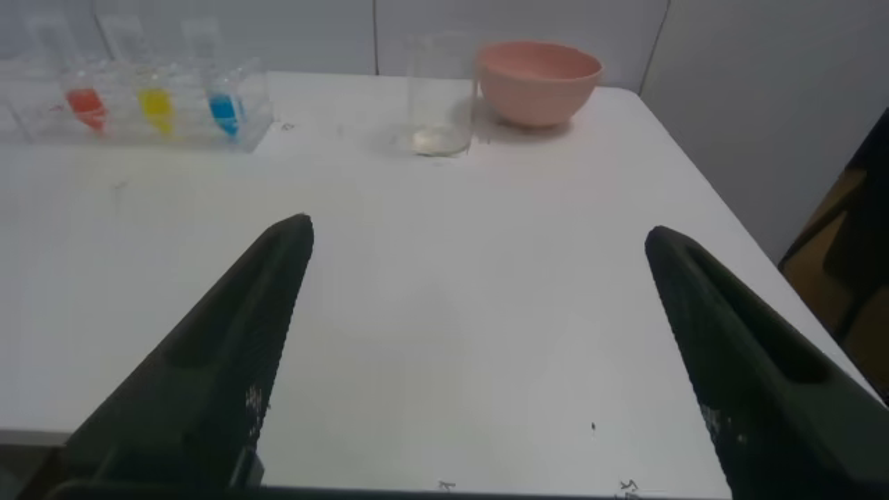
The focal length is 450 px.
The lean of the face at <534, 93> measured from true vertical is 18°.
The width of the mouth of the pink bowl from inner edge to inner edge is 5.6 inches.
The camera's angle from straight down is 50°.
